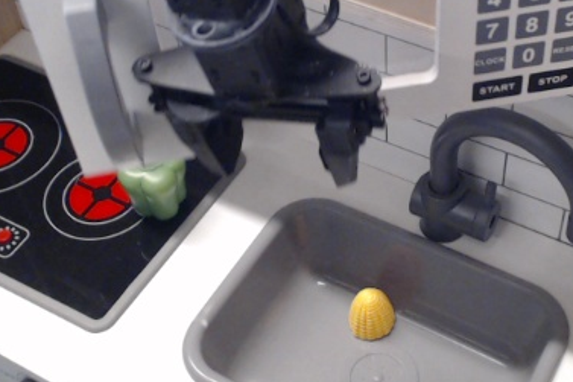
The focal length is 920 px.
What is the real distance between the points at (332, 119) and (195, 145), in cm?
6.8
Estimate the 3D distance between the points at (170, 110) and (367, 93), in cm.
8.6
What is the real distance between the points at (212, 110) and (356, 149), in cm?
6.3
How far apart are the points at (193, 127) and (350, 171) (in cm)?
6.7
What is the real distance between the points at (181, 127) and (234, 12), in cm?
8.7
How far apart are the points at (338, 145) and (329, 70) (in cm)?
3.1
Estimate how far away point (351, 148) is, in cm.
37.1
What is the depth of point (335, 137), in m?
0.364
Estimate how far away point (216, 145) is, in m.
0.402
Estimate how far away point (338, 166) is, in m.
0.386
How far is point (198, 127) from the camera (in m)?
0.381
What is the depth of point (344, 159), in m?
0.378
